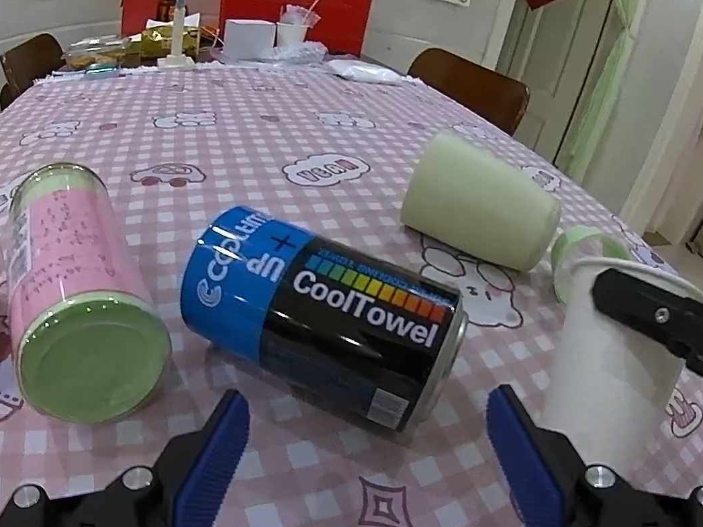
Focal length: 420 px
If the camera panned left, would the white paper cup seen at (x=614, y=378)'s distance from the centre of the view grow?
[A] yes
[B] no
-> A
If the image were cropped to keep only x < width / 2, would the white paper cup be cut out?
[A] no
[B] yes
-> B
